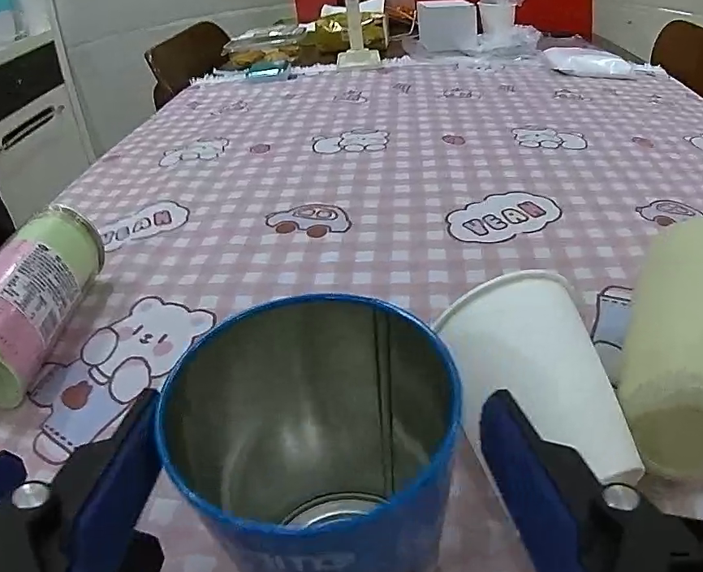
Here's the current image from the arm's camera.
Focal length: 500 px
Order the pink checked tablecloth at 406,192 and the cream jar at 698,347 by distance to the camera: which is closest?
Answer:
Comparing the pink checked tablecloth at 406,192 and the cream jar at 698,347, the smaller distance from the camera belongs to the cream jar.
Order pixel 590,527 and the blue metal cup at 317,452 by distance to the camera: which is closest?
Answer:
Comparing pixel 590,527 and the blue metal cup at 317,452, the smaller distance from the camera belongs to pixel 590,527.
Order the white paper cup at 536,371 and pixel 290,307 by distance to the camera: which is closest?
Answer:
Comparing the white paper cup at 536,371 and pixel 290,307, the smaller distance from the camera belongs to pixel 290,307.
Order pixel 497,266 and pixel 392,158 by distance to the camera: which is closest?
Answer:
Comparing pixel 497,266 and pixel 392,158, the smaller distance from the camera belongs to pixel 497,266.
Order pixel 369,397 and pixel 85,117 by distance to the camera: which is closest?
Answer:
Comparing pixel 369,397 and pixel 85,117, the smaller distance from the camera belongs to pixel 369,397.
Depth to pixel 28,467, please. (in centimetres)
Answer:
From the viewpoint of this photo, pixel 28,467 is 21.2 centimeters away.
